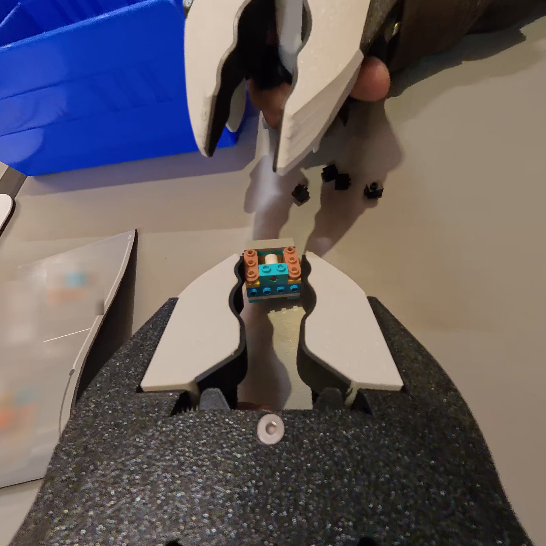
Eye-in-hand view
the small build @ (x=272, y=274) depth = 124 millimeters.
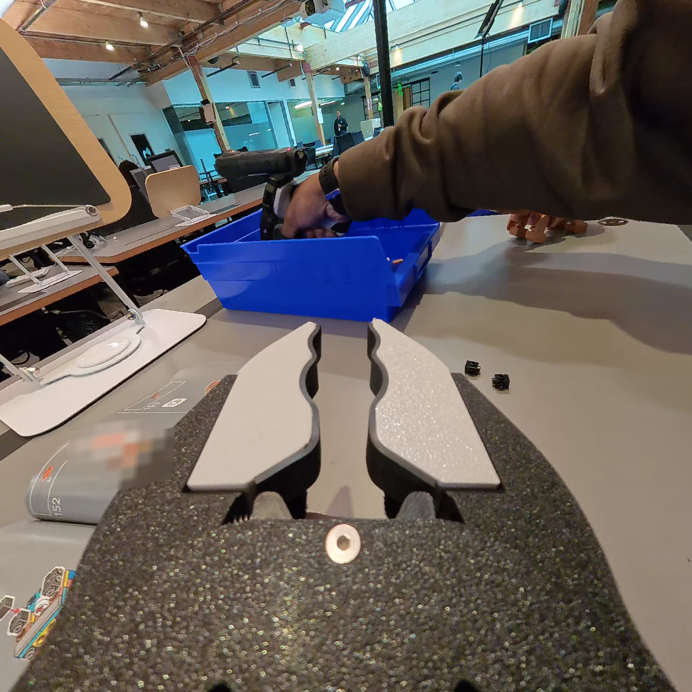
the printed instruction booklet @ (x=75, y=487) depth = 190 millimeters.
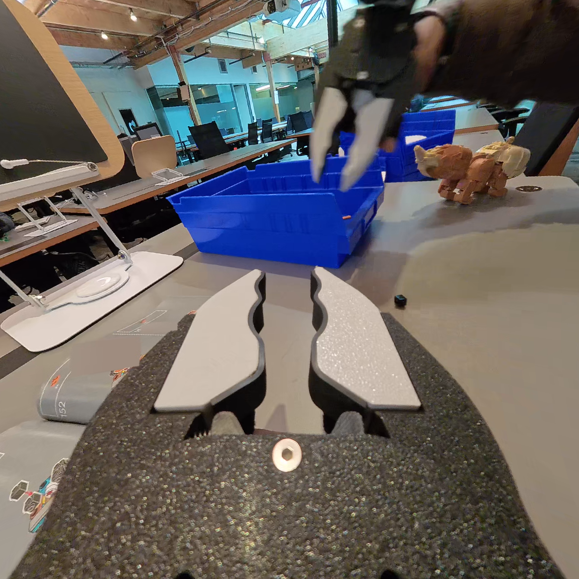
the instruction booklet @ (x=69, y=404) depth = 189 millimeters.
